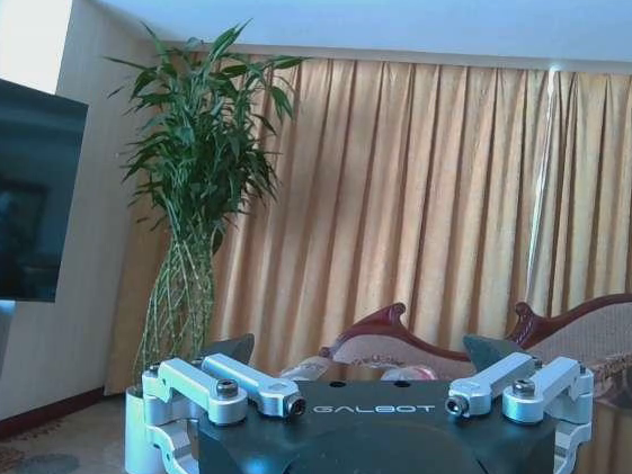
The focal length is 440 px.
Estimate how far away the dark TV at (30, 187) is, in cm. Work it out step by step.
Real span ≈ 93.3 cm
Opposite edges: (30, 89), (30, 300)
Apparent span = 300 − 89 = 211 px
Depth = focal length × real span ÷ apparent span = 440 × 93.3 ÷ 211 = 194.6 cm
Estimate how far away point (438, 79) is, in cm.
269.9
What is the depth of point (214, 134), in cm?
204.7
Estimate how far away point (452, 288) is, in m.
2.574
